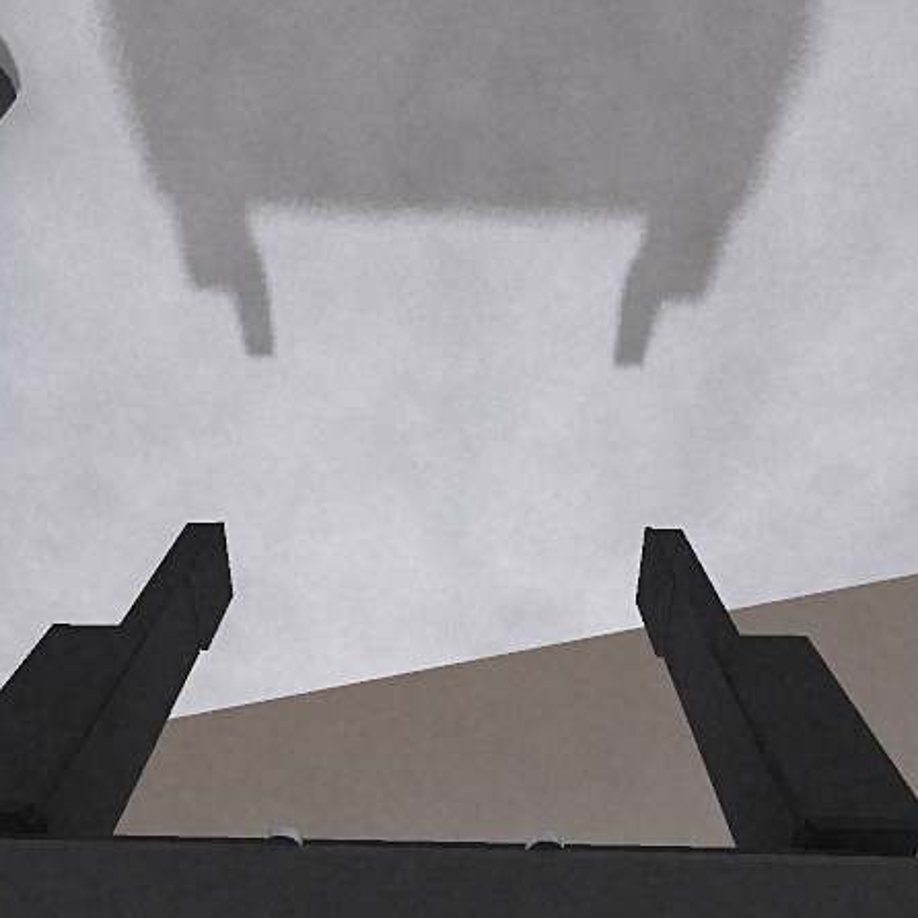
- Where does pixel x=365, y=40 sit relative to the end effector, in its frame, along all three axes?
1. left 0.02 m, down 0.12 m, forward 0.07 m
2. right 0.02 m, down 0.12 m, forward 0.07 m
3. left 0.02 m, up 0.12 m, forward 0.07 m
4. right 0.02 m, up 0.12 m, forward 0.07 m
- 3. left 0.02 m, up 0.12 m, forward 0.07 m
- how far to pixel x=340, y=474 from the fingertips
1. 0.03 m
2. 0.05 m
3. 0.16 m
4. 0.09 m
- 4. 0.09 m
